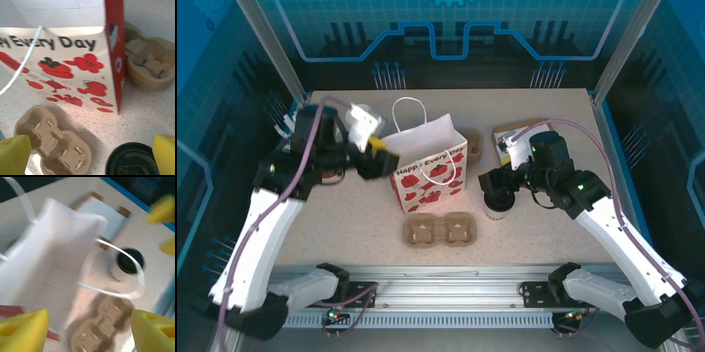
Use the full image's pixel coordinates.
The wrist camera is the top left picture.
For the next grasp on the black lid @ 132,161, shift left or shift right? Reply in plain English.
Answer:
Hmm, right.
need the TCP aimed at the black lid @ 132,161, camera frame up or down? Reply in plain English.
Answer:
Needs to go down.
Along the approach direction, how far must the gripper still advance to reach the black lid @ 132,161? Reply in plain English.
Answer:
It's 0.066 meters.
